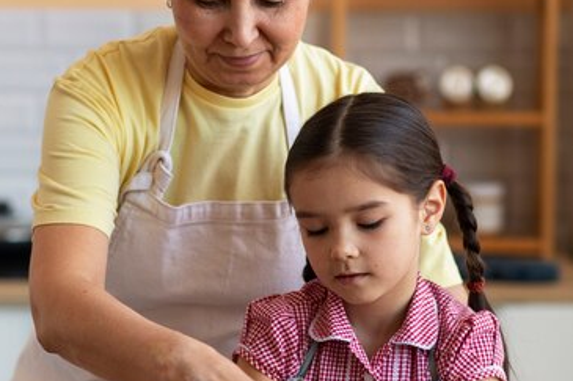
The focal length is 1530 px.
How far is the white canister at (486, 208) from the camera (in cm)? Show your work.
Opposite edges: (486, 181), (486, 235)
Actual size: about 13.1 cm
Size in the image = 235 - 181 = 54 px
Distance from the camera = focal length * actual size / size in the image = 1530 * 13.1 / 54 = 371.2 cm
